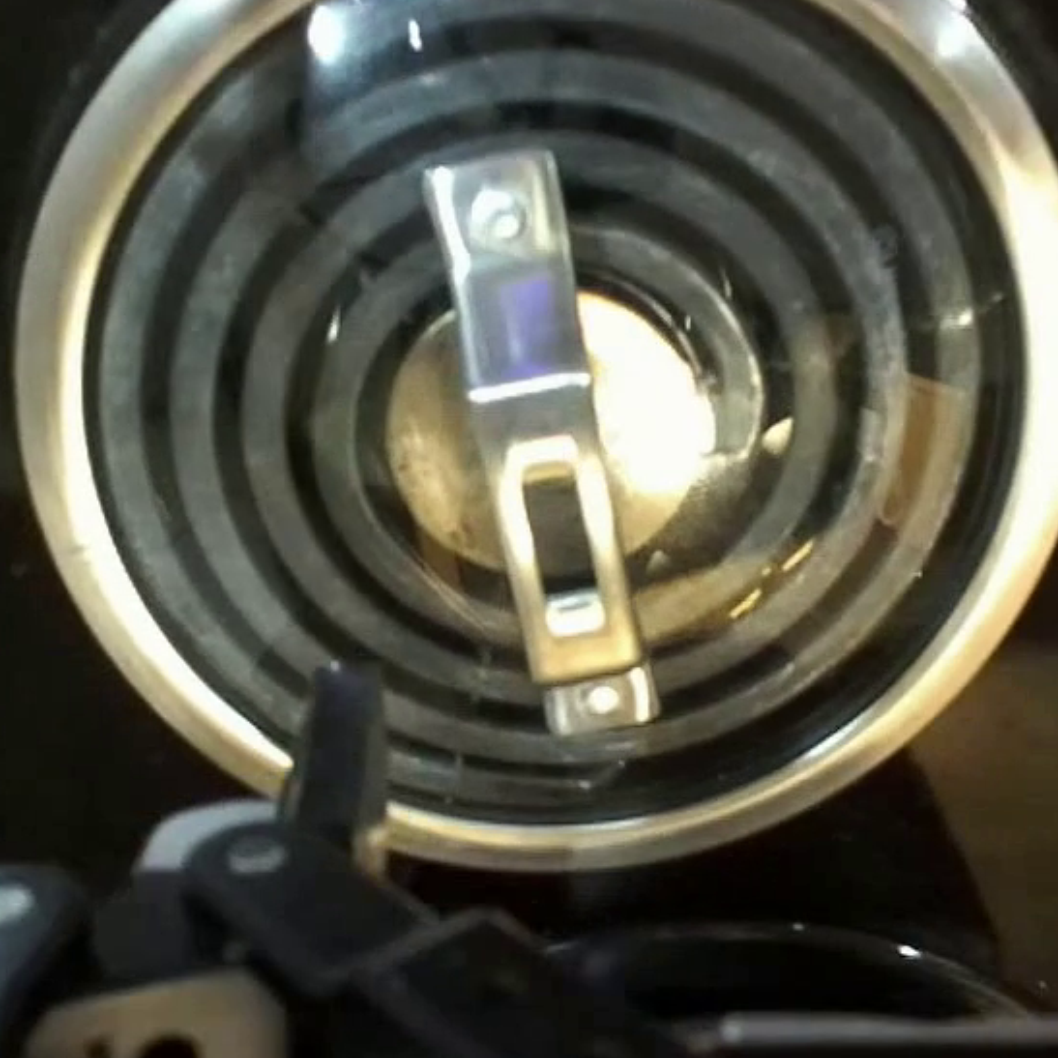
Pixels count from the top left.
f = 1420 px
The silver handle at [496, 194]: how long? 0.098 m
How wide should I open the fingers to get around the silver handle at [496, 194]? 0.017 m
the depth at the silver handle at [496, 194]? 0.207 m
